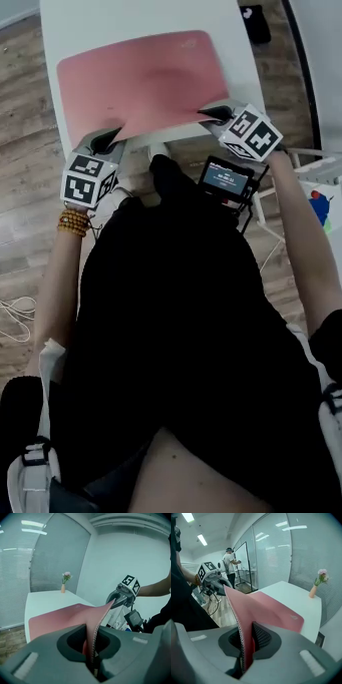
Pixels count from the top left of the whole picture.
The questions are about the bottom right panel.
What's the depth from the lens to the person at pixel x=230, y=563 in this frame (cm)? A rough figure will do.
125 cm.
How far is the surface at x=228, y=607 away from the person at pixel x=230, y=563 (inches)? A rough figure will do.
54 in.
